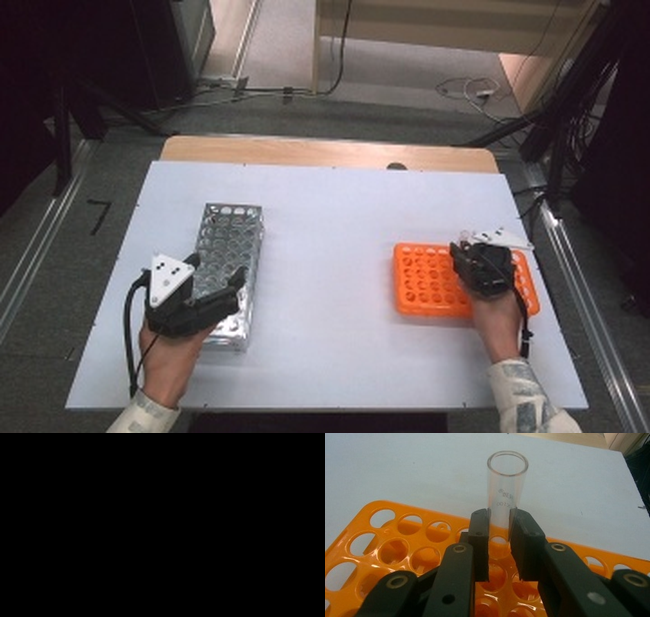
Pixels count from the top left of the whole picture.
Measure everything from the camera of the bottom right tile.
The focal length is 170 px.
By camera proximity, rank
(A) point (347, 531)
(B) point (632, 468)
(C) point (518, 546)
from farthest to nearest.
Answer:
(B) point (632, 468)
(A) point (347, 531)
(C) point (518, 546)

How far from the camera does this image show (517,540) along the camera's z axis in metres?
0.086

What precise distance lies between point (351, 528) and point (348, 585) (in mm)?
42

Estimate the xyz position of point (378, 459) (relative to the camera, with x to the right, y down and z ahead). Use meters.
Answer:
(-0.153, -0.092, 0.233)

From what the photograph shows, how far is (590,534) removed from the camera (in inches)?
7.34

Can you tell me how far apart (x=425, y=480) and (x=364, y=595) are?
0.155m

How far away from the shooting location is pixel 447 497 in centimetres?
20.3

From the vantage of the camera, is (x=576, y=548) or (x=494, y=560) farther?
(x=576, y=548)

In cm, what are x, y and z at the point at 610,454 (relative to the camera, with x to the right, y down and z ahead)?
(20.5, -11.7, 27.5)

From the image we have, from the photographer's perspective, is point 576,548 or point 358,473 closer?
point 576,548

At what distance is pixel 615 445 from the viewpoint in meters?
1.293

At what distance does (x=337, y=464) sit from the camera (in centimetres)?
22.1

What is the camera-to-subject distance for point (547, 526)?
0.189m

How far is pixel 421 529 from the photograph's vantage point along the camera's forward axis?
12.2 cm

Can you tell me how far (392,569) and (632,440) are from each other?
165.1cm

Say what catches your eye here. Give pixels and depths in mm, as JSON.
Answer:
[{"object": "orange rack", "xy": [382, 548], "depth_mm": 112}]

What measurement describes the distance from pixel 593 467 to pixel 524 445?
0.111 metres

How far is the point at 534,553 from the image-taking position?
0.258 feet
